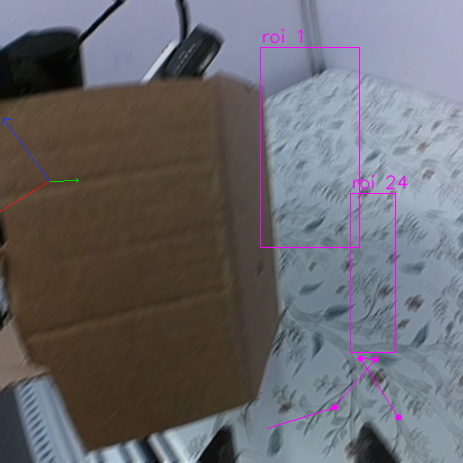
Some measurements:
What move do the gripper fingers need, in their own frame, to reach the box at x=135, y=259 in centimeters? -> left by 3.4 centimeters, up by 5.1 centimeters and forward by 0.7 centimeters
